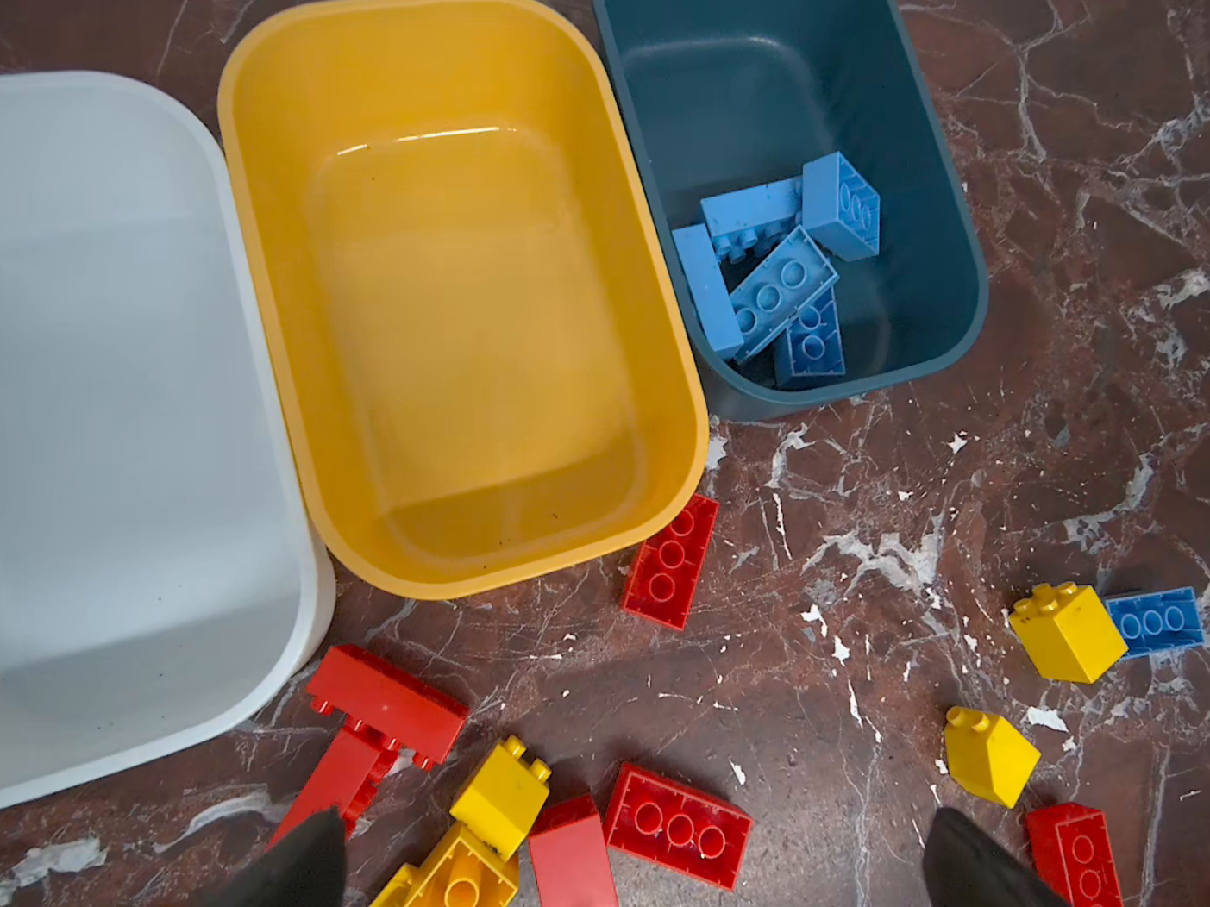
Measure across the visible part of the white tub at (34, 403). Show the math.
Physical size ≈ 24.8 cm
Edges: (72, 71), (72, 785)
Apparent size = 785 - 71 = 714 px
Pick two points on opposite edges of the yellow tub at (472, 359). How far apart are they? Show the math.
Physical size ≈ 16.4 cm
Edges: (265, 330), (656, 237)
Apparent size = √((656 - 265)² + (330 - 237)²) = 402 px
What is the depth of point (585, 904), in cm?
24.8
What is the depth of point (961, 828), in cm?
8.6
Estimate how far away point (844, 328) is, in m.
0.346
